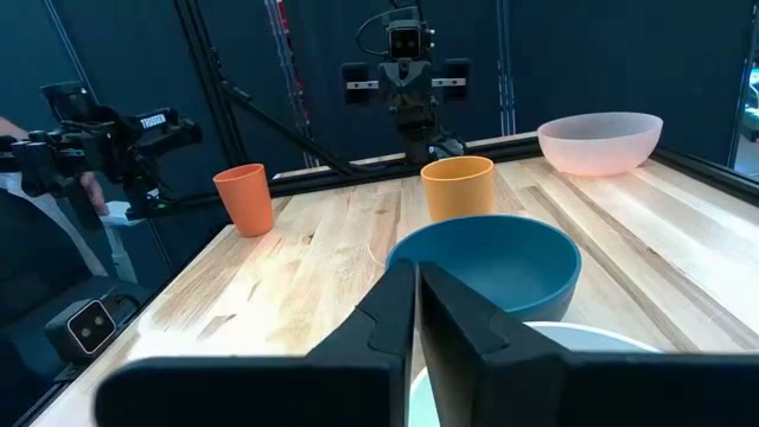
In the photo, does the cup located at 452,201 appear to the left of the hand? Yes or no?
no
Along the approach axis, how far is the cup located at 452,201 ahead of the jaws (cm)? Roughly is fine.
29
